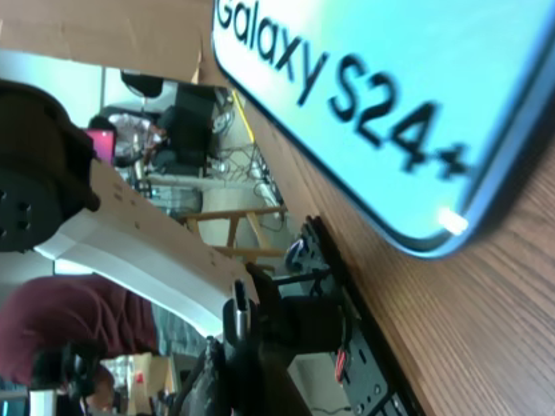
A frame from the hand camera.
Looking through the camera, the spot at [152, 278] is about 32.1 centimetres away.
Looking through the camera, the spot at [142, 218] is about 30.4 centimetres away.
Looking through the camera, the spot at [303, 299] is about 46.4 centimetres away.
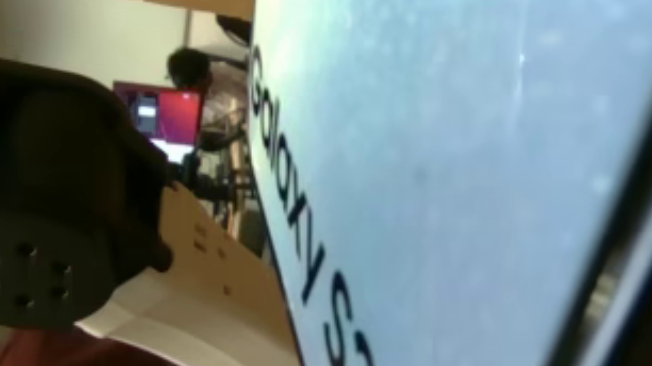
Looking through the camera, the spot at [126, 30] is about 344.8 centimetres away.
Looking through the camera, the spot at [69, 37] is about 341.4 centimetres away.
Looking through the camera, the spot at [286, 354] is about 33.1 centimetres away.
